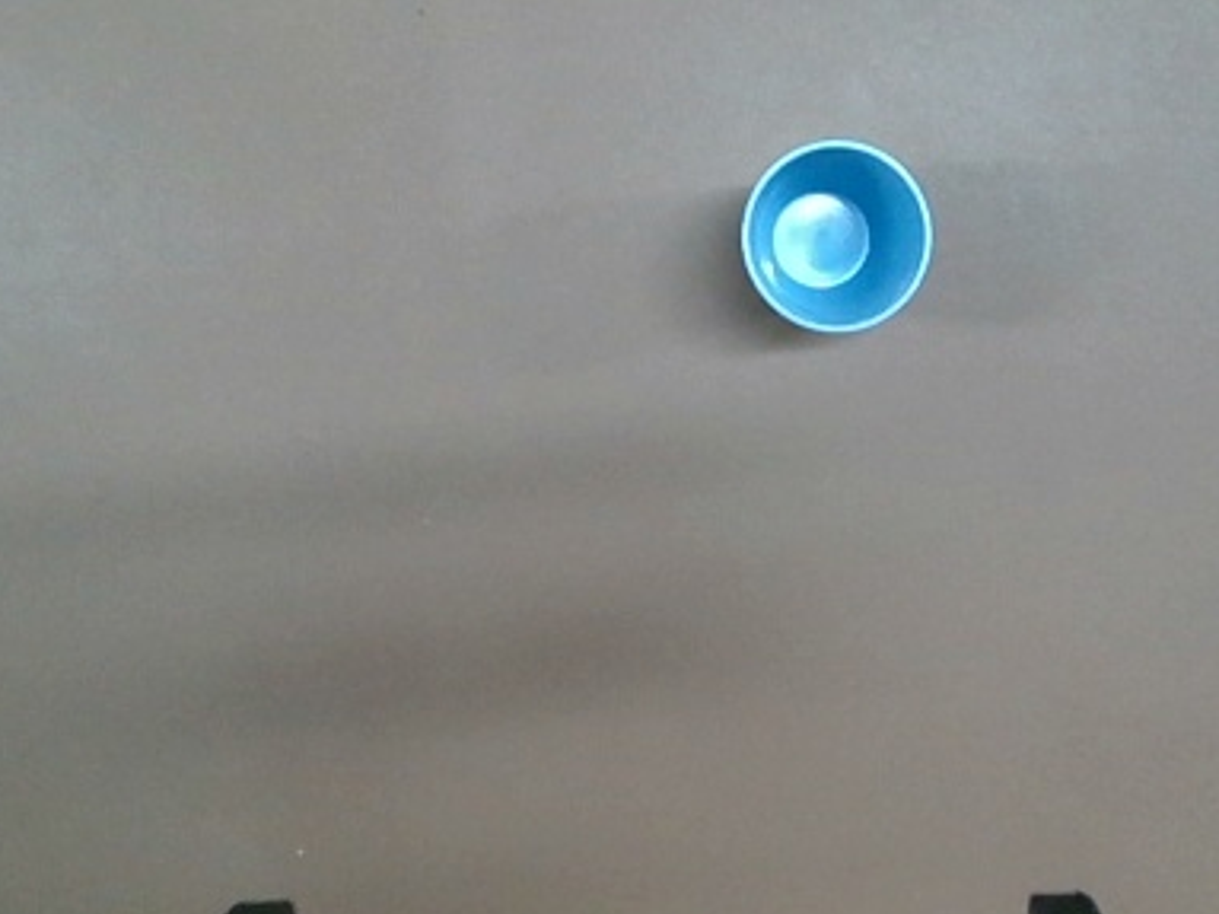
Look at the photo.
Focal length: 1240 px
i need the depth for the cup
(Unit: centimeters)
60.2
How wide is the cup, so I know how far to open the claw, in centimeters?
8.7
